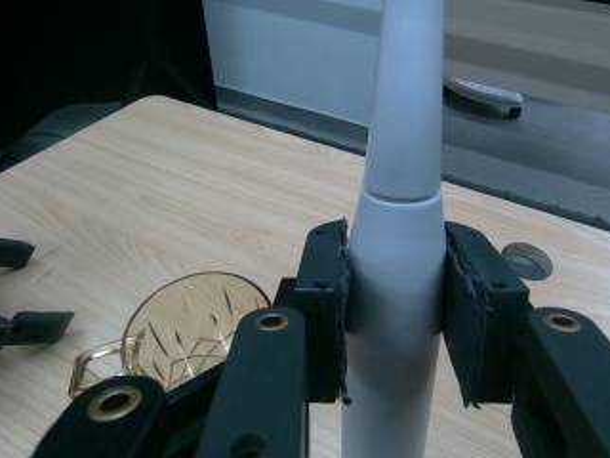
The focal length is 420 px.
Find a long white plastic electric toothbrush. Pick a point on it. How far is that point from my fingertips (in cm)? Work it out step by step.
Where the fingertips would meet: at (388, 252), depth ≈ 11.2 cm
Long white plastic electric toothbrush: at (397, 247), depth ≈ 8.5 cm
Forward = object depth - fingertip depth = 8.5 - 11.2 = -2.7 cm
Right of the fingertips ≈ 0.0 cm
Down from the fingertips ≈ -0.3 cm
Distance = √(forward² + right² + down²) = √((-2.7)² + 0.0² + (-0.3)²) = 2.7 cm
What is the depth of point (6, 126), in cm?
133.9
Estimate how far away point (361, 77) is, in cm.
149.0
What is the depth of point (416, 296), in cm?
8.8
